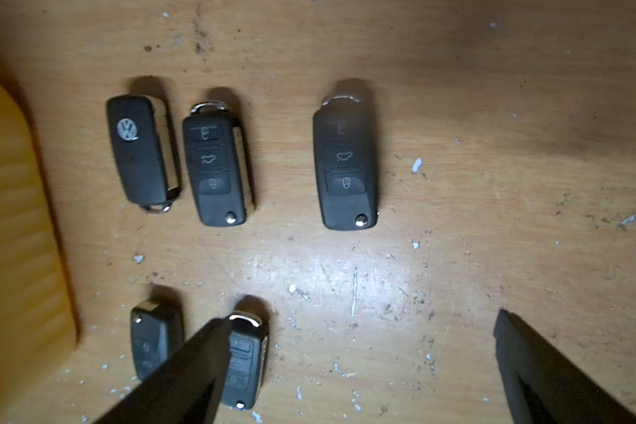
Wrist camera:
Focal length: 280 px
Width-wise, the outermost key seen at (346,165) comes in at 32 mm.
